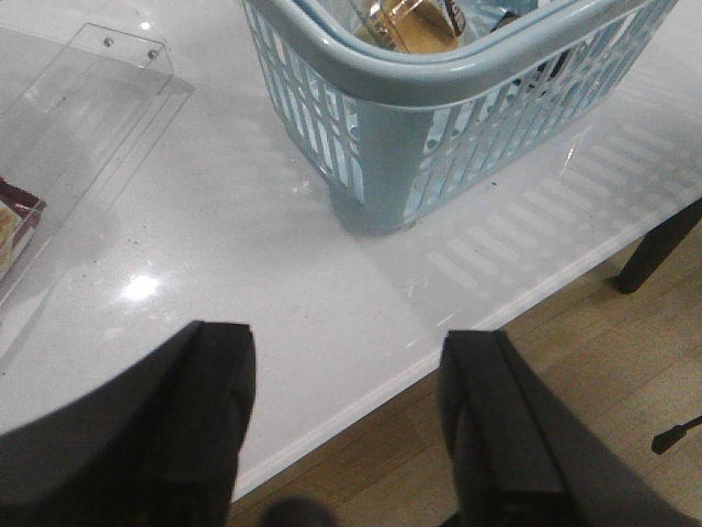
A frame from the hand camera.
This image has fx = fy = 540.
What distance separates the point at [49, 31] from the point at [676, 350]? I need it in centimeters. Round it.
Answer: 125 cm
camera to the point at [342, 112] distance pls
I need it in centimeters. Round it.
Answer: 30 cm
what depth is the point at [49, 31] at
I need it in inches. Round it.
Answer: 20 in
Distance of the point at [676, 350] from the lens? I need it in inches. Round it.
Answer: 46 in
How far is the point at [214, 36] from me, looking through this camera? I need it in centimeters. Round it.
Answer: 51 cm
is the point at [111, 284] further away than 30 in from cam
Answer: No
